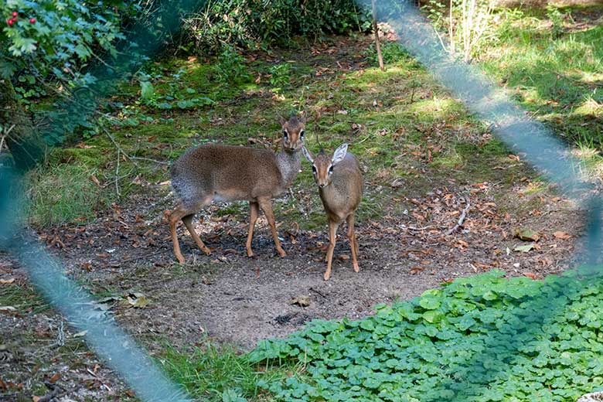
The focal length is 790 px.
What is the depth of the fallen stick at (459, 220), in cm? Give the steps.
Opposite edges: (469, 199), (448, 235)
Physical size ≈ 33.2 cm
Size in pixels = √((469 - 448)² + (235 - 199)²) = 42 px
Depth = focal length × physical size / size in pixels = 790 × 33.2 / 42 = 624.5 cm
